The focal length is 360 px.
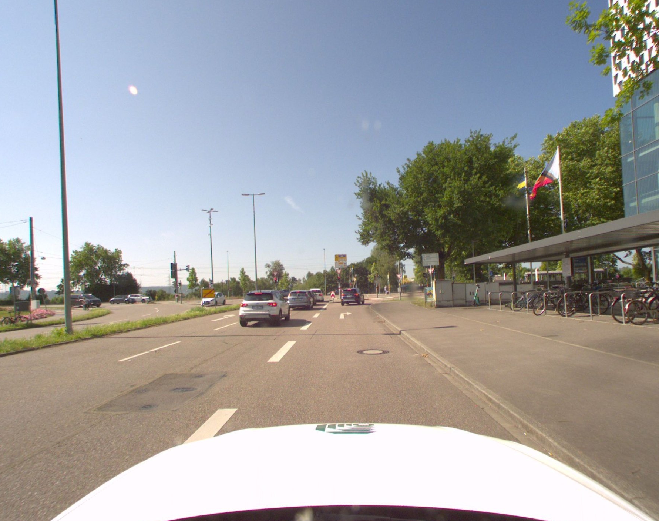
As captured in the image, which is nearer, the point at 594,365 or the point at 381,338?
the point at 594,365

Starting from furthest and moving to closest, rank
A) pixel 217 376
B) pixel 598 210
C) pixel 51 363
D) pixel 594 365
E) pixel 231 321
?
pixel 598 210, pixel 231 321, pixel 51 363, pixel 217 376, pixel 594 365

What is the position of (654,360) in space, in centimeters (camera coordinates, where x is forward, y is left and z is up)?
(559, -531, -160)

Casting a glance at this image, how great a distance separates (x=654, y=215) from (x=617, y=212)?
3940 cm

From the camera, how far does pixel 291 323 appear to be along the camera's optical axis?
16128mm

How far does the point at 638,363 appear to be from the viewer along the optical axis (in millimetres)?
5420

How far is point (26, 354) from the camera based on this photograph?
9513 millimetres

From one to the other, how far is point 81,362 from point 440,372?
312 inches

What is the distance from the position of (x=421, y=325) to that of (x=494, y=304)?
10361 millimetres

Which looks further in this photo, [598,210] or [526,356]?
[598,210]

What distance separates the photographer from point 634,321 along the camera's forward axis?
29.7 ft

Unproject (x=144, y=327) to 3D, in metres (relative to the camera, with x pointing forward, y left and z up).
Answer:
(15.61, 7.97, -2.89)

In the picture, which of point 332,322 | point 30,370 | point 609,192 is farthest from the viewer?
point 609,192

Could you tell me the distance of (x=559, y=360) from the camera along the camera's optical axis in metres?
5.99

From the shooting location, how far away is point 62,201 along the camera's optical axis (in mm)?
12956

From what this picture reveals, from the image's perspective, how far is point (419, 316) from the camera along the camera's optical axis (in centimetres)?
1627

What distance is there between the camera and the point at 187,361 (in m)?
7.92

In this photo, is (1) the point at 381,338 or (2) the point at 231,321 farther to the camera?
(2) the point at 231,321

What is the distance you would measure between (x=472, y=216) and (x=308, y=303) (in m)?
12.5

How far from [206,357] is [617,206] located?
4747cm

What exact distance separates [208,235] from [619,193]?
186 feet

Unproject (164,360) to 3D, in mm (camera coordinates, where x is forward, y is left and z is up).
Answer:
(8105, 3724, -2239)

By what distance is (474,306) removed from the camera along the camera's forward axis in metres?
20.1
